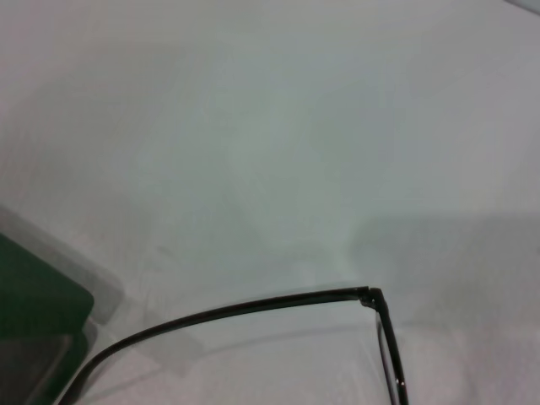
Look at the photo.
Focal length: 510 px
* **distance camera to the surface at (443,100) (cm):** 30
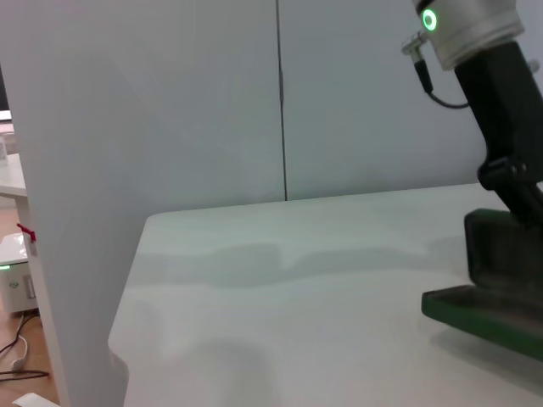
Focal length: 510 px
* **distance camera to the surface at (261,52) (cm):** 76
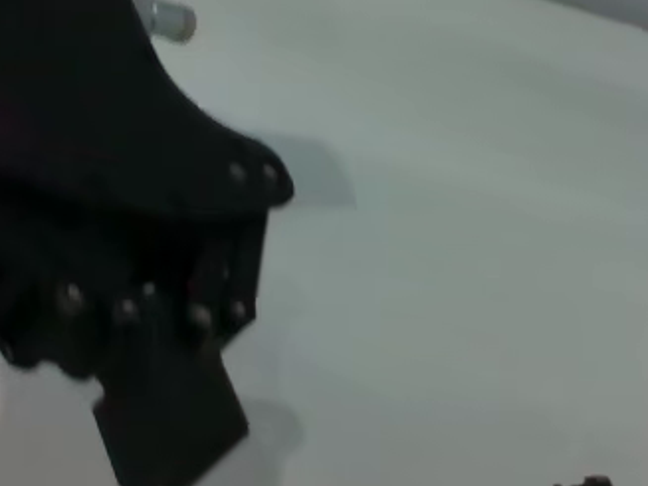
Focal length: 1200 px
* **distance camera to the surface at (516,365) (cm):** 44
